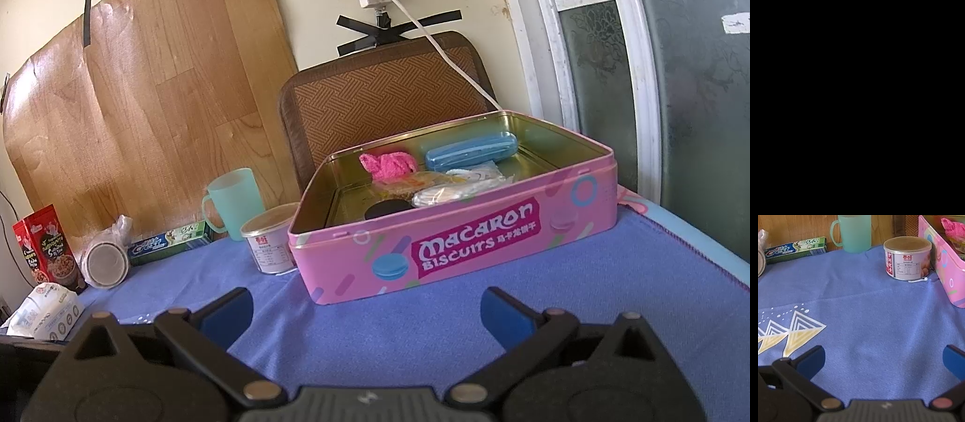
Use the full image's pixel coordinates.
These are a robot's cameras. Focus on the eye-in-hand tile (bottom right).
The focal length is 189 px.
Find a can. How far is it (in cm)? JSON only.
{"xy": [907, 258], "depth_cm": 28.9}
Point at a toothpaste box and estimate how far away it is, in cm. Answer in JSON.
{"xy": [796, 250], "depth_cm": 42.7}
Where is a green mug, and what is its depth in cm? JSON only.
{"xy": [853, 230], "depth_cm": 39.9}
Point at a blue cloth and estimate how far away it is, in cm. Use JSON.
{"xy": [871, 311], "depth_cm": 25.6}
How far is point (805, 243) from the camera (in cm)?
43.6
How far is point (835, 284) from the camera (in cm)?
31.8
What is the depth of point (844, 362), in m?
0.195
